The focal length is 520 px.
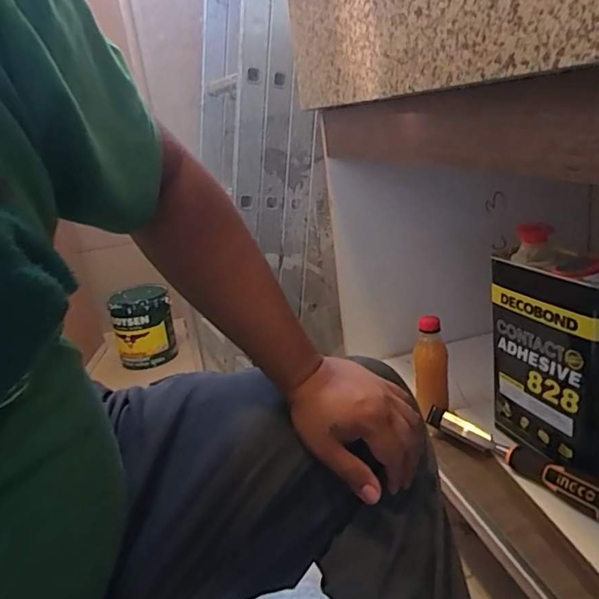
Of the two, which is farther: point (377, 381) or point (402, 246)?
point (402, 246)

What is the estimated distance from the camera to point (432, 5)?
1.402ft

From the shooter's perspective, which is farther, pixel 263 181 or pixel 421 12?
pixel 263 181

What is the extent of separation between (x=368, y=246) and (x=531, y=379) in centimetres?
47.6

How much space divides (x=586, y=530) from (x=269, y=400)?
1.156ft

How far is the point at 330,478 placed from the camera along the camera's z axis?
49.1 cm

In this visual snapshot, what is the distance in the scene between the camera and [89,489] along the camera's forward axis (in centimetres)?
30.9

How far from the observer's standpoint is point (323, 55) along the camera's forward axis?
0.715m

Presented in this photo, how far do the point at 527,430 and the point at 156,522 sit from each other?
45.0 cm

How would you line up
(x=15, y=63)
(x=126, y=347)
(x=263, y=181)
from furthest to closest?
(x=126, y=347) → (x=263, y=181) → (x=15, y=63)

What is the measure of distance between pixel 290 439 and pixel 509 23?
1.236 ft

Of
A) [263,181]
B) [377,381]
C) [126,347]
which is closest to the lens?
[377,381]

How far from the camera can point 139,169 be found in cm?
36.4

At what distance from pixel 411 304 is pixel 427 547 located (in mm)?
568

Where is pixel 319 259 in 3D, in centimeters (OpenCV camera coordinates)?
(4.0, -7.8, 99.2)

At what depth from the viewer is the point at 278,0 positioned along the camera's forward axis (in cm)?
112.0

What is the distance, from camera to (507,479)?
24.39 inches

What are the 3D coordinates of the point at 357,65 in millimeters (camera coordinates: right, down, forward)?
(70, -283, 609)

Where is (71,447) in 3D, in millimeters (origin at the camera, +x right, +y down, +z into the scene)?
(-126, 82, 300)

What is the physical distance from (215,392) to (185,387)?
31 mm

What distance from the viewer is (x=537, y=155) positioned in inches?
15.14

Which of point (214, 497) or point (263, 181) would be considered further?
point (263, 181)

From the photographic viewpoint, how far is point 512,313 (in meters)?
0.609
